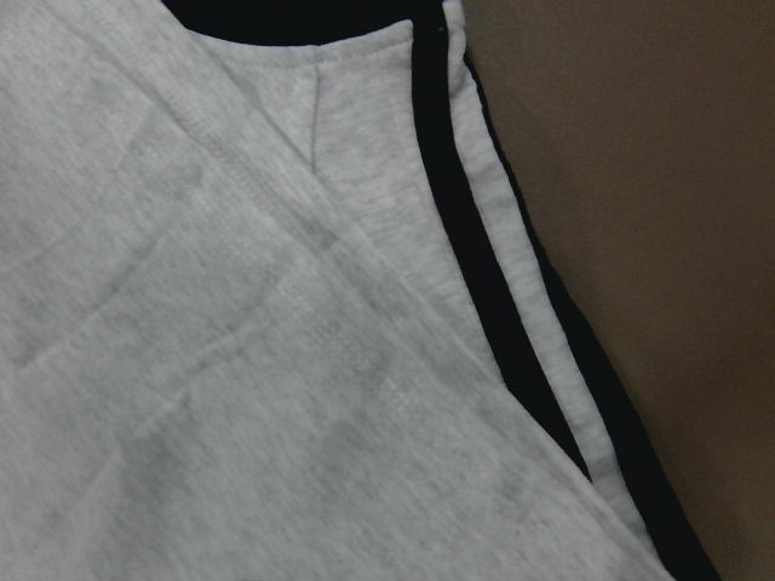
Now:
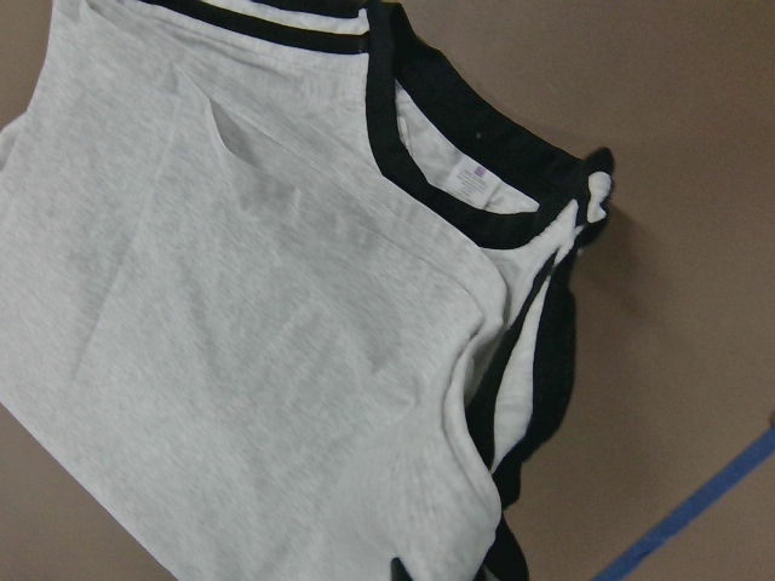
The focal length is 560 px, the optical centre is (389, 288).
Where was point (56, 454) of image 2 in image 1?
out of view
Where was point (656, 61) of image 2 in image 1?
out of view
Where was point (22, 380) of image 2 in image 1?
out of view
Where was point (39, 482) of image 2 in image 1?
out of view
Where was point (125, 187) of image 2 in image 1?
out of view
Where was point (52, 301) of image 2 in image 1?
out of view
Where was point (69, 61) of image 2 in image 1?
out of view
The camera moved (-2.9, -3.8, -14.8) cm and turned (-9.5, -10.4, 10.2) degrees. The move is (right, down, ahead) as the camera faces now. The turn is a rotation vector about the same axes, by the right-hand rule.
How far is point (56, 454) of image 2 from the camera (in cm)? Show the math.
Same point in image 1: out of view, so can't triangulate
Depth by eye ≈ 42.6 cm
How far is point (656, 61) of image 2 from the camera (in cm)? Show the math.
Same point in image 1: out of view, so can't triangulate
Depth by eye ≈ 28.0 cm
